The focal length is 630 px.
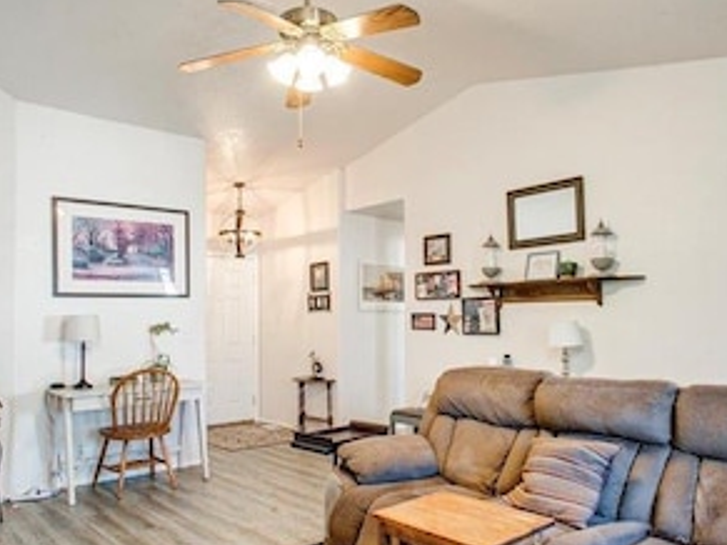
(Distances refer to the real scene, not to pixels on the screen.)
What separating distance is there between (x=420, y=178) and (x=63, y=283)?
2929mm

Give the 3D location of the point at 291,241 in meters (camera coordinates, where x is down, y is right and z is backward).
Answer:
(-0.32, -0.79, -7.31)

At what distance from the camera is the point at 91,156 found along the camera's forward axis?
201 inches

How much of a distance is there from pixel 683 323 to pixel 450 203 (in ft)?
6.72

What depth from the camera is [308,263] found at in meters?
7.06

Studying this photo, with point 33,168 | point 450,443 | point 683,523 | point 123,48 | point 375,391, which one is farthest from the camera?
point 375,391

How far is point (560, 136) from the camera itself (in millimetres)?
4391

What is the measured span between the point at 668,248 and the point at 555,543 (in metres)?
2.35

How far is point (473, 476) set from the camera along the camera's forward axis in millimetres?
2995

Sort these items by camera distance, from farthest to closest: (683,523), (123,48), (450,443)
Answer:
(123,48) > (450,443) > (683,523)

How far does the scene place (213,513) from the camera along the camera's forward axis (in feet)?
13.6

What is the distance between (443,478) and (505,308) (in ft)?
6.24

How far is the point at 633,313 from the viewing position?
3.97 m

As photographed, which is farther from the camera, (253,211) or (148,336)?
(253,211)

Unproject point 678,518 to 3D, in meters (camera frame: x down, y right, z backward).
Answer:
(0.97, 1.24, -2.37)

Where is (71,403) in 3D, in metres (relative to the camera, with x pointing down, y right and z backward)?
(0.94, -2.03, -4.52)

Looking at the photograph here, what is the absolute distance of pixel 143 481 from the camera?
500cm

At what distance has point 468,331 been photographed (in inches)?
194

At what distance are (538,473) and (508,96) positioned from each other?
303 centimetres

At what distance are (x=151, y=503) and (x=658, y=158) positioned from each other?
13.3 feet

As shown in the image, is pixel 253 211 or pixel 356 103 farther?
pixel 253 211

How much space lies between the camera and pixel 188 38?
401 centimetres

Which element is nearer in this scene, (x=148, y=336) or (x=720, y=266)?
(x=720, y=266)
